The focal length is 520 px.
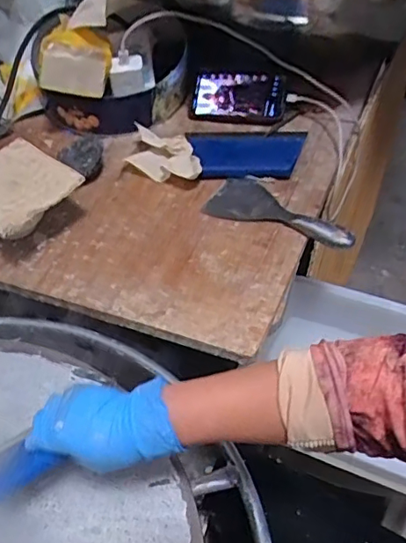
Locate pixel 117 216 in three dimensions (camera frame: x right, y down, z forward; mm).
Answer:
(-131, -72, 828)

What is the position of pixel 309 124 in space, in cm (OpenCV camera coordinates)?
(17.2, -22.4, 97.2)

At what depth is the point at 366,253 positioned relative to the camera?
1.502 metres

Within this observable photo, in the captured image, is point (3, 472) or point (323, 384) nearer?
point (323, 384)

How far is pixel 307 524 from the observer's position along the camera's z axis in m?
0.549

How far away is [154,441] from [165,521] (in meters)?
0.127

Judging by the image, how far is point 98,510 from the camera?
19.00 inches

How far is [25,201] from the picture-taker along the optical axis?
0.747 m

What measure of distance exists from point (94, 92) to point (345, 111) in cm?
40.5

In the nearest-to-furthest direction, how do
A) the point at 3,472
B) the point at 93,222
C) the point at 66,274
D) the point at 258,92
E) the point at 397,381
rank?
the point at 397,381 < the point at 3,472 < the point at 66,274 < the point at 93,222 < the point at 258,92

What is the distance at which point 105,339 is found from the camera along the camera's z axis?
2.296 ft

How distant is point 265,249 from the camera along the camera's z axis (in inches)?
30.20

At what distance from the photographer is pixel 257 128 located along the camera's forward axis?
3.222ft

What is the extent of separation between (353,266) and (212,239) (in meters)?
0.799

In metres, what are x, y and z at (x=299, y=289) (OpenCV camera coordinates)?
(0.159, 0.039, 0.906)

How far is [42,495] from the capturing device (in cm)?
49.6

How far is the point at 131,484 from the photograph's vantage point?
0.502 metres

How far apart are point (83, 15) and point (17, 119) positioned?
0.228 metres

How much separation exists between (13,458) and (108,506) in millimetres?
107

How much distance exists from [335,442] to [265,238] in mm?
425

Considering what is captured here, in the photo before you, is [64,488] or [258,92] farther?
[258,92]

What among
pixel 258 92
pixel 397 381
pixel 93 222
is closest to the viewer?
pixel 397 381
